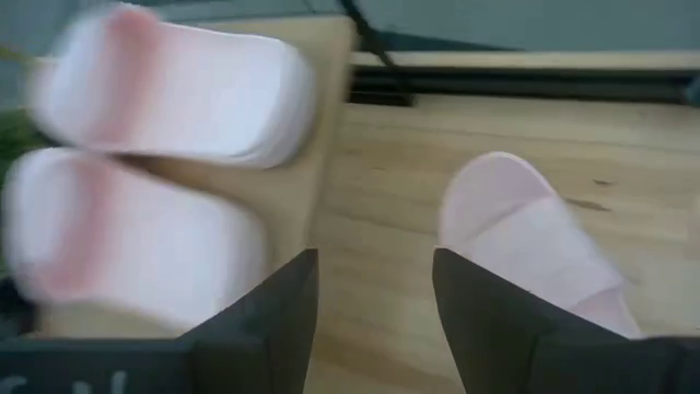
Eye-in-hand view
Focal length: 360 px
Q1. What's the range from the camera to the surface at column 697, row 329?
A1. 24.0 centimeters, roughly.

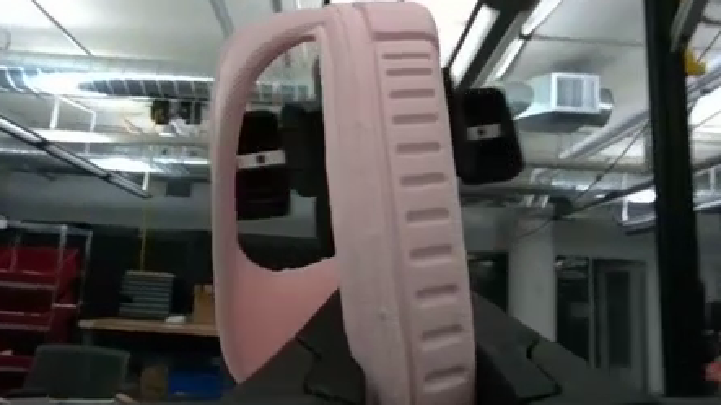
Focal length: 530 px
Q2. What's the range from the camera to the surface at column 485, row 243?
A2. 507.8 centimeters, roughly.

